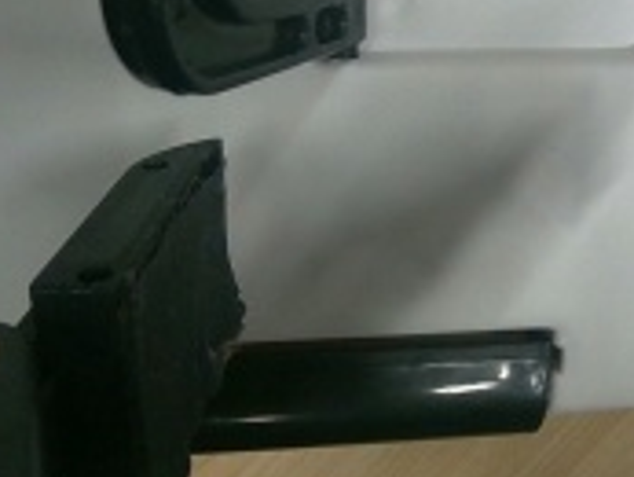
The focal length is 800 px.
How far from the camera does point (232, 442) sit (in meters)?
0.133

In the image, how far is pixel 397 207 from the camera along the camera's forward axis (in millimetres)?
122

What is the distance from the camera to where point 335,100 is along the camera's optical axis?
0.380 feet

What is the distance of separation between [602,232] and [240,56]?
71mm

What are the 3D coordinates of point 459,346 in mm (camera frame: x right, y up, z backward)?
(23, -17, -129)

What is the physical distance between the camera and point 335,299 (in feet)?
0.419

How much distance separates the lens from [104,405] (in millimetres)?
72

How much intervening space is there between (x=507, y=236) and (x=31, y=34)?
0.076 meters

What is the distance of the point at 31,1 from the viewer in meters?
0.109

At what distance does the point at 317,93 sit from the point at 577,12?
4.1cm

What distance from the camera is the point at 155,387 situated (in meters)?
0.076

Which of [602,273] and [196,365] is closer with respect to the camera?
[196,365]

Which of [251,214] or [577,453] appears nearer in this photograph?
[251,214]

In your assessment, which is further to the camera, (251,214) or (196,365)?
(251,214)

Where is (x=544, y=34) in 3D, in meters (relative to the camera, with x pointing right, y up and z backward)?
(0.034, 0.031, -0.115)

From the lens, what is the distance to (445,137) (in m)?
0.118

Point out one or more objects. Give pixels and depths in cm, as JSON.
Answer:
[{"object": "black latch", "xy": [379, 387], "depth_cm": 12.9}]

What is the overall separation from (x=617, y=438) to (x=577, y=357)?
49mm
